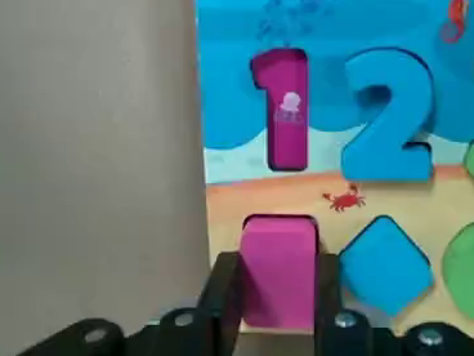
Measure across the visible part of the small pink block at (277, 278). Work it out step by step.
True span: about 3.5 cm
Opposite edges: (276, 326), (279, 217)
Span in the image = sqrt((279 - 276)^2 + (326 - 217)^2) = 109 px
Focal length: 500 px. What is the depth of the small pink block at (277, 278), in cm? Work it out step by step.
Depth = focal length * true span / span in the image = 500 * 3.5 / 109 = 16.1 cm
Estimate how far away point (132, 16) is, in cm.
15.2
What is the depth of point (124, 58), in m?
0.155
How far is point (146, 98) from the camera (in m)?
0.158
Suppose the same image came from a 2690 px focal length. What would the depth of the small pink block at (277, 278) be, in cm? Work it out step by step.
Depth = focal length * true span / span in the image = 2690 * 3.5 / 109 = 86.4 cm
